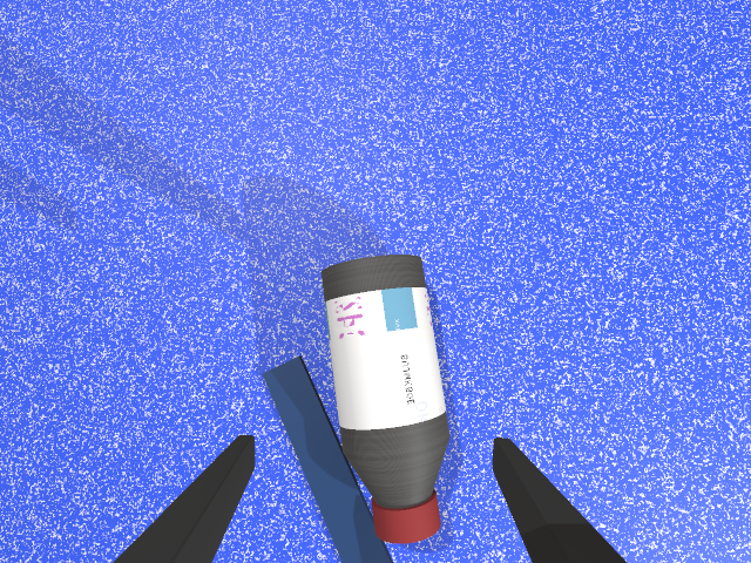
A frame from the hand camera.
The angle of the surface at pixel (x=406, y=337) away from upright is 62°.
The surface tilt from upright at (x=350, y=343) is 59°.
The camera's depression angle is 81°.
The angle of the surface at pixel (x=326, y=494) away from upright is 90°.
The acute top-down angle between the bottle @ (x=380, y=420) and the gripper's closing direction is 81°.
